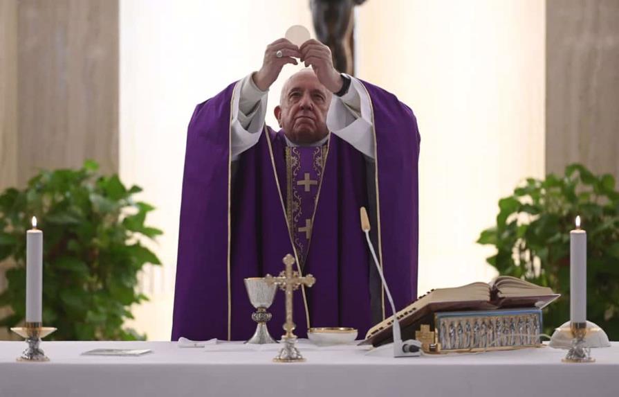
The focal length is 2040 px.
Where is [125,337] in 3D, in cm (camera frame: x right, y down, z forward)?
(-106, 79, 1174)

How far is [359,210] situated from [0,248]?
176 inches

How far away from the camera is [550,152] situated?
1275 cm

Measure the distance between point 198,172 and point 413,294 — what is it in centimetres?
85

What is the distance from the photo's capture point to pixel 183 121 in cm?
1423

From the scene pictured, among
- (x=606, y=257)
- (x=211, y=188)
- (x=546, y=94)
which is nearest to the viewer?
(x=211, y=188)

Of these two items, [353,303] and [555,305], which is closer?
[353,303]

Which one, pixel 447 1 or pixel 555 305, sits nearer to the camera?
pixel 555 305

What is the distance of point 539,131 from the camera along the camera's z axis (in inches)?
529

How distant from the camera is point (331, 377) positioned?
4293mm

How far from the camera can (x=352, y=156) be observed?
7.02 meters

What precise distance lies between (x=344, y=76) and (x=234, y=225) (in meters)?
0.61

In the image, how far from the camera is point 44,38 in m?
12.8

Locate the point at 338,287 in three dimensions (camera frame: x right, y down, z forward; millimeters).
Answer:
(97, 296, 6836)

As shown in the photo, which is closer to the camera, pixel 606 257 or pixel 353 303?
pixel 353 303

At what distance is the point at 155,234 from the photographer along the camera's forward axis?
38.4 feet

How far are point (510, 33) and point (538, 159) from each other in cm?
93

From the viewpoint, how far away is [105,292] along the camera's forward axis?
37.3 feet

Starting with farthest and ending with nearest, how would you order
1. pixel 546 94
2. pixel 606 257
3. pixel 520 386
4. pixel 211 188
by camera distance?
1. pixel 546 94
2. pixel 606 257
3. pixel 211 188
4. pixel 520 386

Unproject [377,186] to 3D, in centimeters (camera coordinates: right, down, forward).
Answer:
(22, -4, 656)

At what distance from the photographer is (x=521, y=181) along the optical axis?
13008 mm

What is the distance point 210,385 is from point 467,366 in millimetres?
545

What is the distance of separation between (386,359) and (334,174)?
248cm
